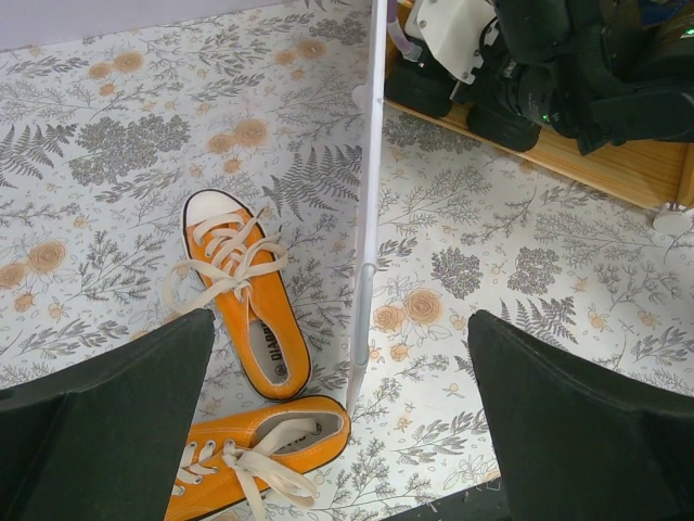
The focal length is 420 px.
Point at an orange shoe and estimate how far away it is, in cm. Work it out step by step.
Pixel: (236, 261)
Opposite edges: (183, 230), (309, 355)
Span in the image = √((309 − 183)² + (355 − 230)²) = 177 px
Real span ≈ 18.7 cm
Distance = focal length × real span ÷ span in the image = 420 × 18.7 ÷ 177 = 44.4 cm
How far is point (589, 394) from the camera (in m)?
0.077
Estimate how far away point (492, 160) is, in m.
0.542
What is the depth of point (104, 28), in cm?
60.1
